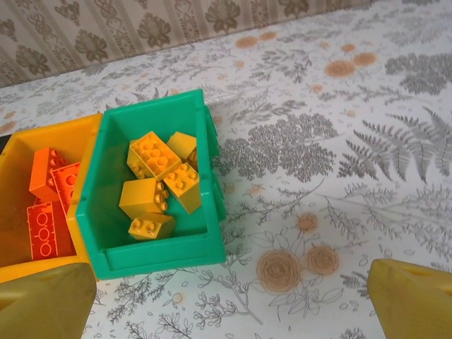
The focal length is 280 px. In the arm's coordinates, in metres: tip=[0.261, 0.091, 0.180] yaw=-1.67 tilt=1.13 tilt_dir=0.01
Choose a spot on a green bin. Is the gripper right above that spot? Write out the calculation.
Green bin: at (159, 256)
Where the gripper would land: below the image
Offset right in the image ≈ -0.093 m
Offset up in the image ≈ 0.063 m
Image right, in the arm's axes = (cos(yaw), sin(yaw)) = (cos(-1.67), sin(-1.67)) = (-0.099, -0.995)
Image up, in the arm's axes = (-sin(yaw), cos(yaw)) = (0.995, -0.099)
Move = offset right × image right + offset up × image up = -0.093 × (-0.099, -0.995) + 0.063 × (0.995, -0.099) = (0.072, 0.086) m
Goal = tip + move = (0.261, 0.091) + (0.072, 0.086) = (0.333, 0.177) m
Distance to move = √(0.072² + 0.086²) = 0.112 m
Lined up (within 0.02 m)? 0.112 ≥ 0.02, so no
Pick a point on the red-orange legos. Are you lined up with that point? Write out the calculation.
Red-orange legos: at (49, 211)
Where the gripper would land: below the image
Offset right in the image ≈ -0.224 m
Offset up in the image ≈ 0.121 m
Image right, in the arm's axes = (cos(yaw), sin(yaw)) = (cos(-1.67), sin(-1.67)) = (-0.099, -0.995)
Image up, in the arm's axes = (-sin(yaw), cos(yaw)) = (0.995, -0.099)
Move = offset right × image right + offset up × image up = -0.224 × (-0.099, -0.995) + 0.121 × (0.995, -0.099) = (0.143, 0.211) m
Goal = tip + move = (0.261, 0.091) + (0.143, 0.211) = (0.404, 0.302) m
Distance to move = √(0.143² + 0.211²) = 0.255 m
Lined up (within 0.02 m)? 0.255 ≥ 0.02, so no
